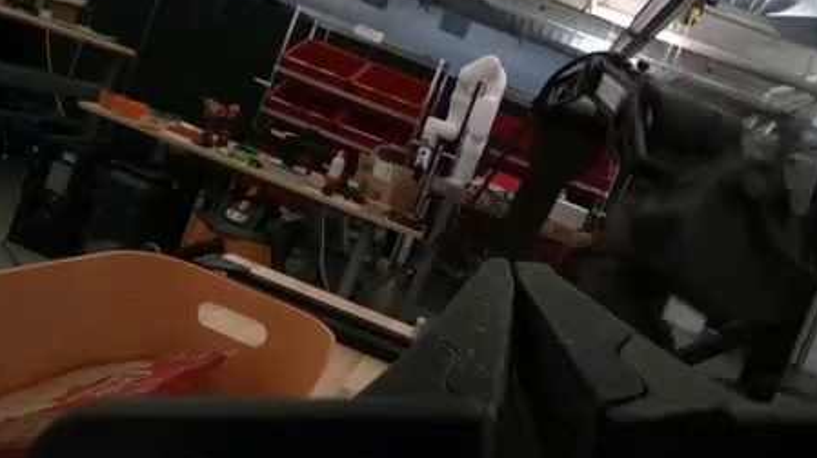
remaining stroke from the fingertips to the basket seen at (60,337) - 25.1 cm
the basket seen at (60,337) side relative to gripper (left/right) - left
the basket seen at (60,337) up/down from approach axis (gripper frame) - down by 18.4 cm
